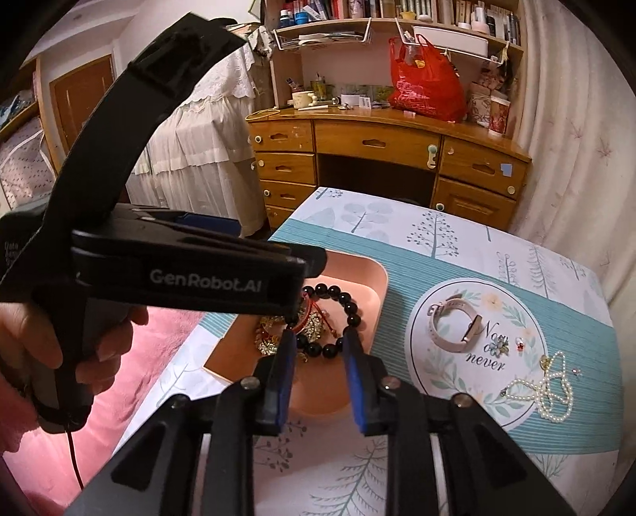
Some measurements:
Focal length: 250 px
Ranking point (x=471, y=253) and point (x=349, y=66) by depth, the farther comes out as point (x=349, y=66).
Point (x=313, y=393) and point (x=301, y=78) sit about 1537 millimetres from each other.
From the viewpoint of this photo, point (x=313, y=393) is 208 millimetres away.
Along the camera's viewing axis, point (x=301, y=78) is 1088 millimetres out.
